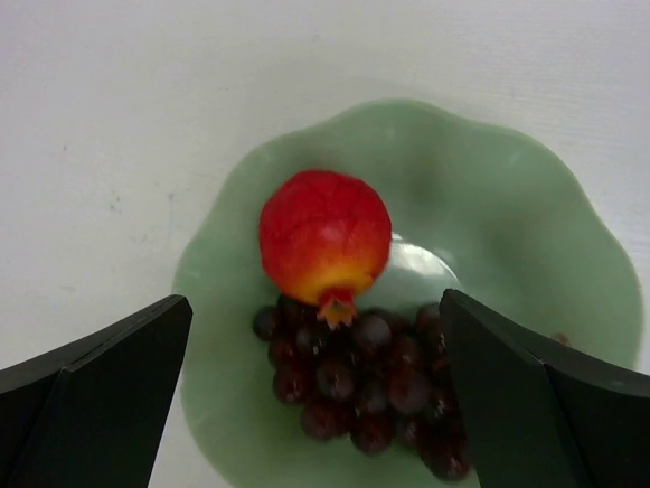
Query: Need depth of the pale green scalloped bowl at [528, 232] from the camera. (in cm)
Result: 23.4cm.
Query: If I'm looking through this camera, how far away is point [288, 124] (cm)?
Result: 29.7cm.
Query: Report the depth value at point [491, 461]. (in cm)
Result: 10.3cm.
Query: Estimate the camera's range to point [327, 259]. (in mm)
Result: 203mm.
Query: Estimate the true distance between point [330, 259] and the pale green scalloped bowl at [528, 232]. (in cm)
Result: 11.2cm.
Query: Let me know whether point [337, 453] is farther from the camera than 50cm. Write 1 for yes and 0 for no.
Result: 0
